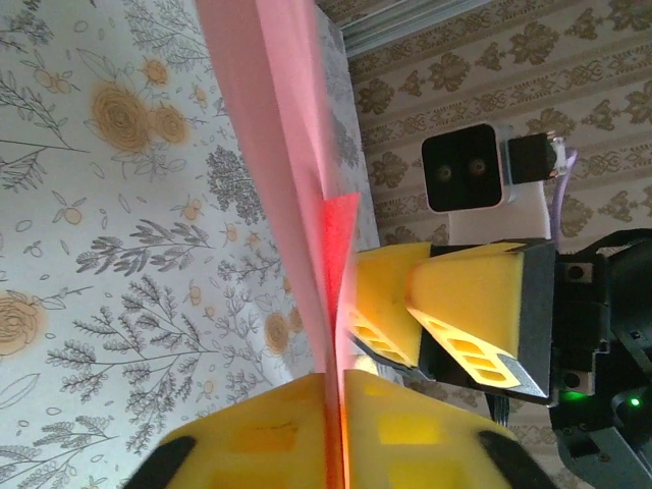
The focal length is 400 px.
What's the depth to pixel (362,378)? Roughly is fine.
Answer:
3in from the camera.
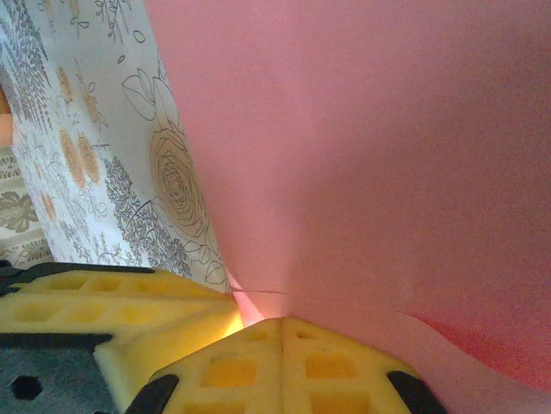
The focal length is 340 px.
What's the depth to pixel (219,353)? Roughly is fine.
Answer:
3in from the camera.
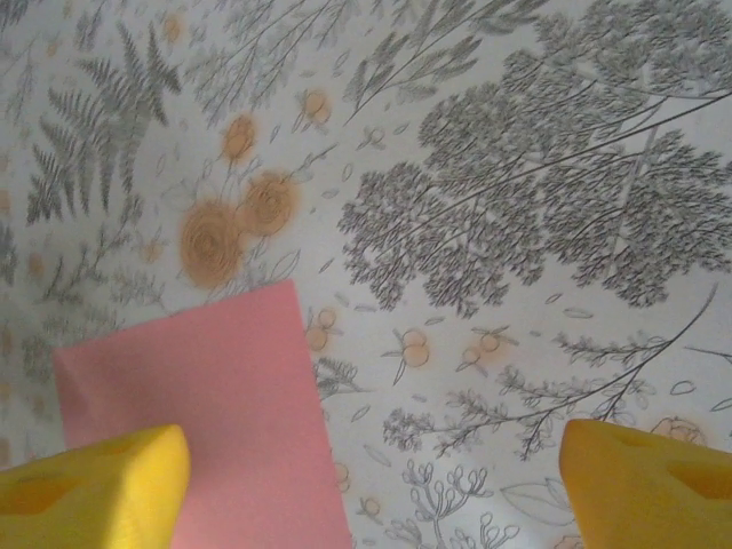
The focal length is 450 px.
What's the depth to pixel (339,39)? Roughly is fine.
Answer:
8in from the camera.
